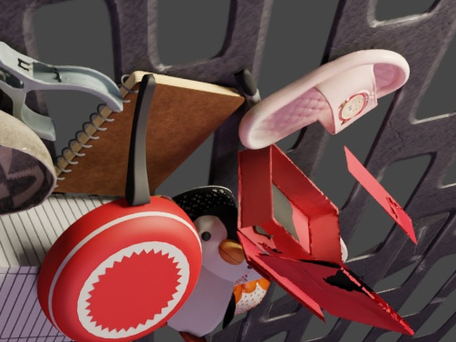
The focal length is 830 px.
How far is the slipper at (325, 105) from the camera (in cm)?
101.0
